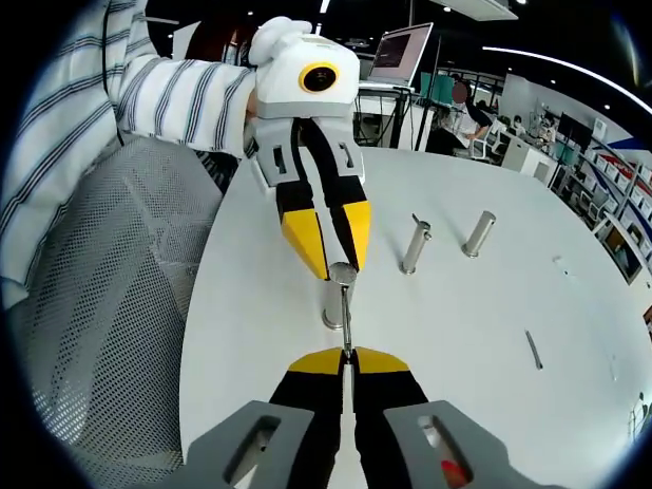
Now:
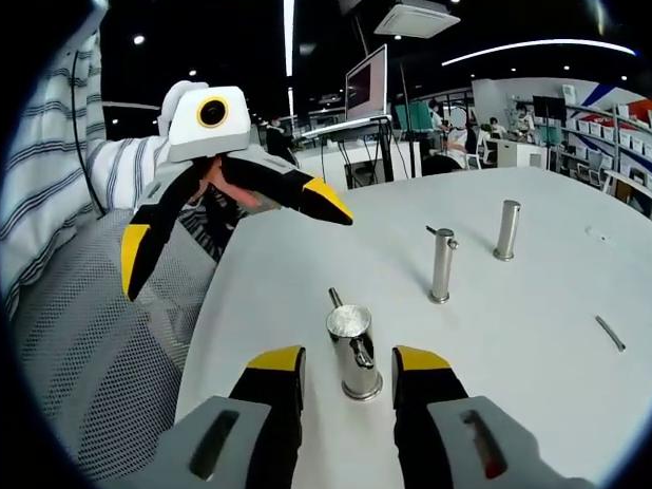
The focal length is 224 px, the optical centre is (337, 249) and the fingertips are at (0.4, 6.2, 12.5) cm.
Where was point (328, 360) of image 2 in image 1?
[315, 294]
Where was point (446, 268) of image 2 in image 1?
[418, 250]
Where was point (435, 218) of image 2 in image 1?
[422, 198]
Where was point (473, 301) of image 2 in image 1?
[431, 281]
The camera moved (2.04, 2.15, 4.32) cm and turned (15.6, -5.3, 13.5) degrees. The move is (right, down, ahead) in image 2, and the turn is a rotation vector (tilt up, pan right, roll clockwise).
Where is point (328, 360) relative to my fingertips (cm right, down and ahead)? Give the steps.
Match in image 1: (315, 294)
Lens distortion: small
Without the rotation = (315, 294) rotated by (-15.6, 5.3, -13.5) degrees = (354, 364)
Shift in x = 354 − 328 = 26 px
Pixels from centre = 354 − 337 = 17 px
Depth = (focal length × move right − pixels from centre × move ahead) / shift = (224 × 2.04 − 17 × 4.32) / 26 = (456.96 − 73.44) / 26 = 383.52 / 26 = 14.8 cm
Right of the camera ≈ -0.7 cm
Down from the camera ≈ 8.1 cm
From the fingertips = (right, down, depth) − fingertips = (-0.7, 8.1, 14.8) − (0.4, 6.2, 12.5) = (-1.1, 1.9, 2.3) cm
Between the fingers? no
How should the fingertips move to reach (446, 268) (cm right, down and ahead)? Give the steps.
Match in image 1: (418, 250)
Lens distortion: too large to triangulate
Estimated depth ≈ 15.3 cm
Right of the camera ≈ 8.2 cm
Down from the camera ≈ 1.4 cm
From the fingertips = (right, down, depth) − fingertips = (8.2, 1.4, 15.3) − (0.4, 6.2, 12.5) = (7.8, -4.8, 2.8) cm
Between the fingers? no
